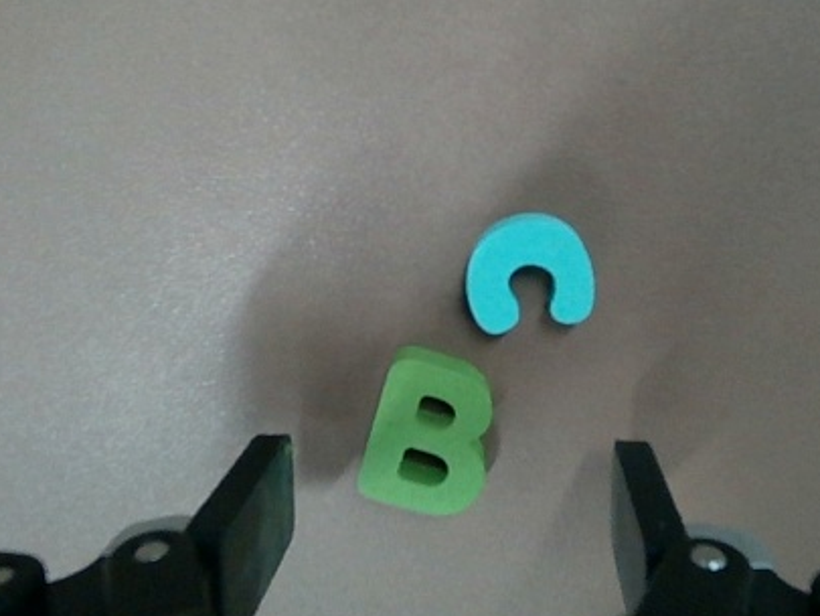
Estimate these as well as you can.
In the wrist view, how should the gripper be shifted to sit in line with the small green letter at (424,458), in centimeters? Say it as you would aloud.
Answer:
left: one centimetre, up: one centimetre
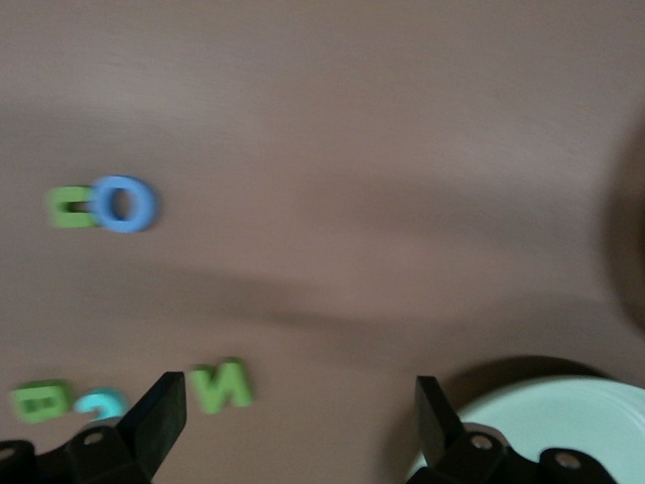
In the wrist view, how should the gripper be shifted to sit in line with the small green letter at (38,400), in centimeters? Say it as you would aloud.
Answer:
left: seventeen centimetres, down: four centimetres
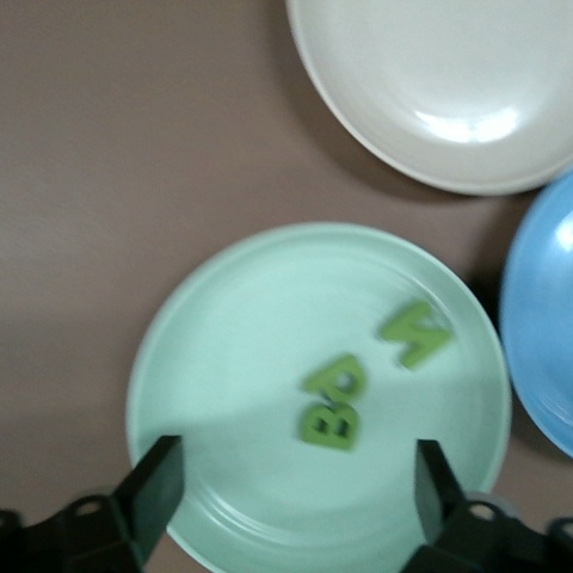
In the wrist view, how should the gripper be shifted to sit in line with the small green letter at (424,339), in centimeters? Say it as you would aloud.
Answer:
right: six centimetres, up: three centimetres
